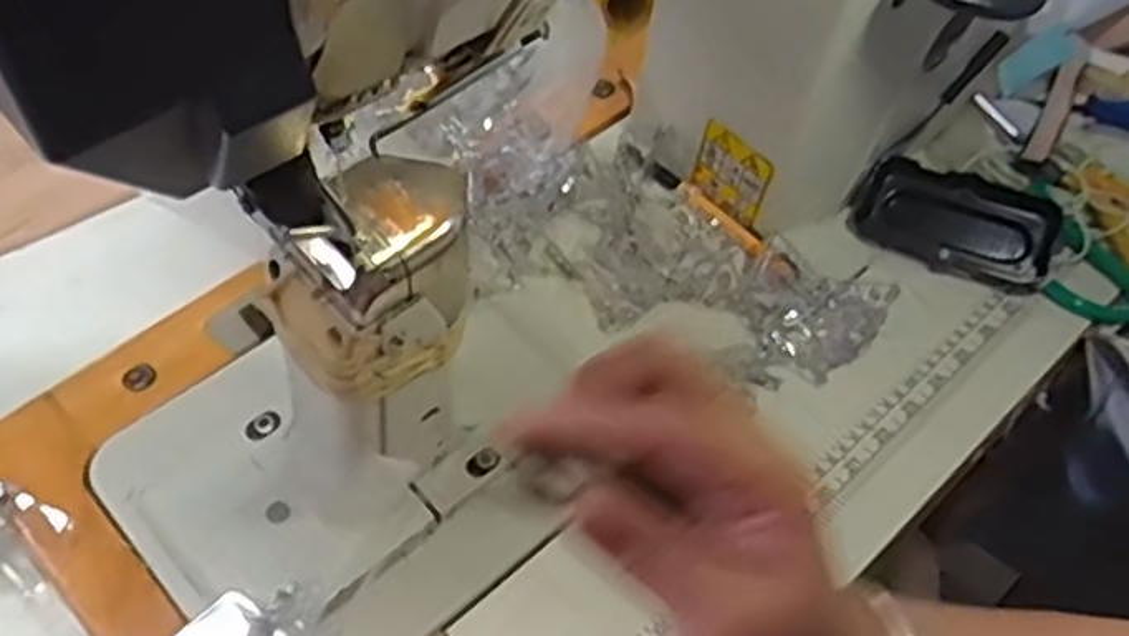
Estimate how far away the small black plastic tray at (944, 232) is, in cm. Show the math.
Edges: (853, 194), (1052, 254)
Physical size ≈ 12.6 cm
Size in pixels = √((1052 − 853)² + (254 − 194)²) = 208 px
Focal length ≈ 990 px
Distance = focal length × physical size ÷ size in pixels = 990 × 12.6 ÷ 208 = 60.0 cm
